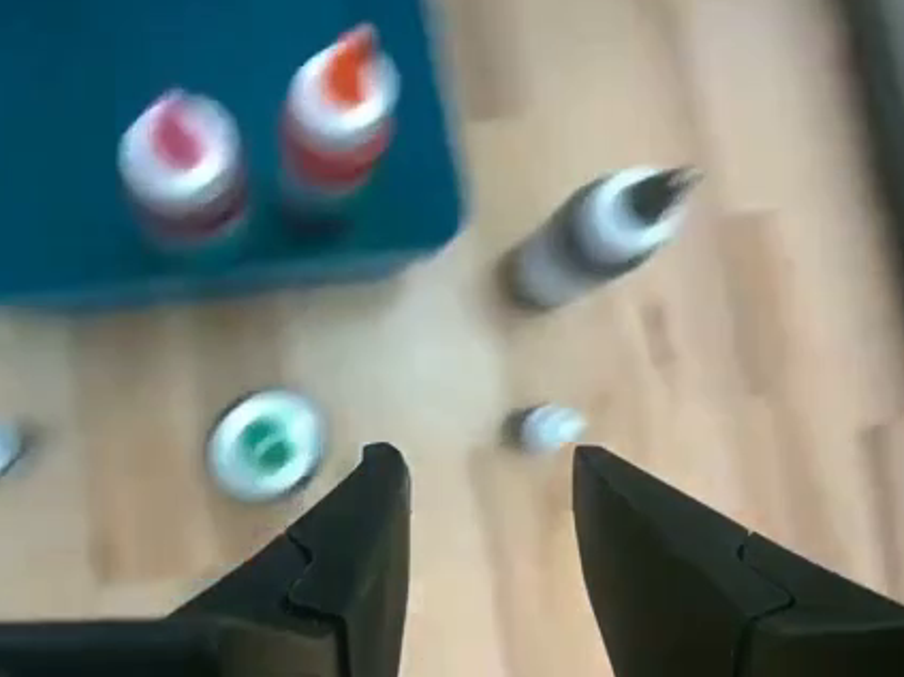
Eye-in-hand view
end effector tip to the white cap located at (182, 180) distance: 5.3 in.
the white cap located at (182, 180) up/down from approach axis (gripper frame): 1.3 in up.
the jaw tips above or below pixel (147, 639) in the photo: Above.
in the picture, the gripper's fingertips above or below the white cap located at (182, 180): Below.
